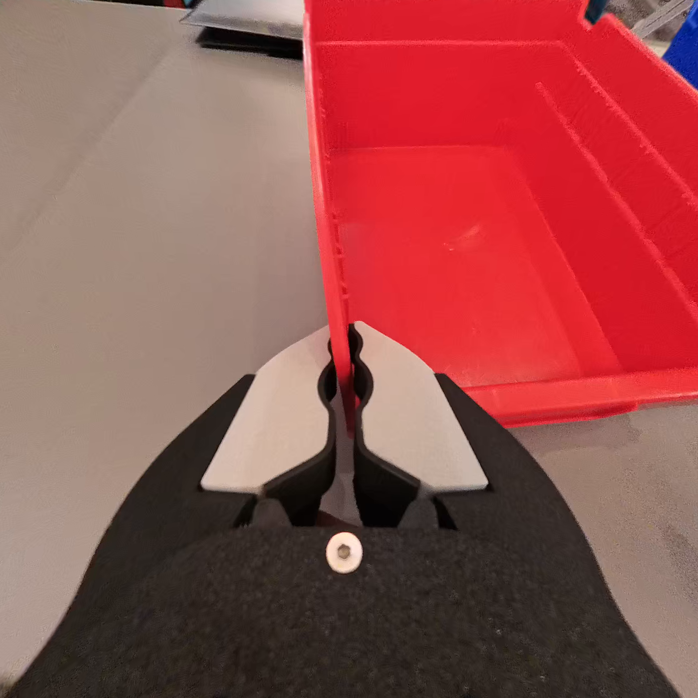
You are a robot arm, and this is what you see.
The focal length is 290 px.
(1) For this image, determine the depth of the empty red plastic bin near (434, 90).
A. 0.168 m B. 0.584 m C. 0.386 m D. 0.255 m
Solution: D
(2) For this image, determine the depth of the surface at (623, 597).
A. 0.150 m B. 0.097 m
Solution: A
(3) For this image, determine the depth of the surface at (340, 434).
A. 0.058 m B. 0.102 m C. 0.180 m D. 0.033 m
Solution: C
(4) For this image, determine the depth of the surface at (282, 169).
A. 0.565 m B. 0.200 m C. 0.282 m D. 0.400 m
Solution: C
(5) For this image, determine the depth of the surface at (672, 631).
A. 0.093 m B. 0.226 m C. 0.145 m
Solution: C
(6) For this image, determine the depth of the surface at (527, 526).
A. 0.056 m B. 0.257 m C. 0.026 m D. 0.120 m
Solution: A
(7) what depth is the surface at (307, 248) at
A. 0.121 m B. 0.480 m C. 0.955 m D. 0.241 m
Solution: D
